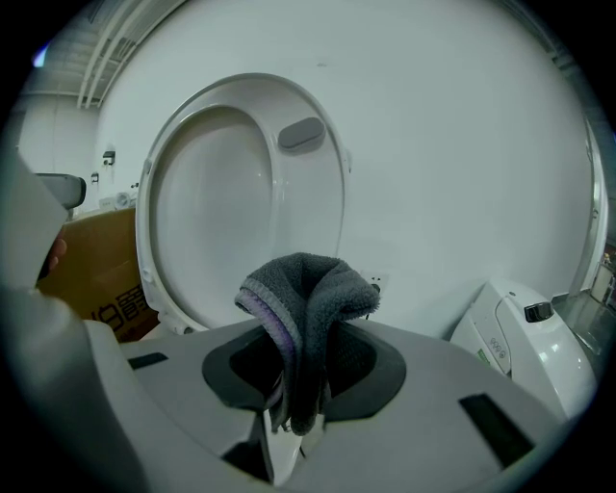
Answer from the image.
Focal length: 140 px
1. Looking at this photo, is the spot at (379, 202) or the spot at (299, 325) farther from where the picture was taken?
The spot at (379, 202).
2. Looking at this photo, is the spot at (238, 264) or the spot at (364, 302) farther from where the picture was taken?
The spot at (238, 264).
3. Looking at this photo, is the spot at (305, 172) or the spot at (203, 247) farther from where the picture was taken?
The spot at (203, 247).
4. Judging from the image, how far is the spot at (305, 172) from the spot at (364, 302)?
Around 105 mm.
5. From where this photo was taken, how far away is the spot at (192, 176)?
Around 148 mm.
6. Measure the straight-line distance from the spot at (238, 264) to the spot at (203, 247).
Around 58 mm.
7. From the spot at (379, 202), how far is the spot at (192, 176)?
Around 363 mm.
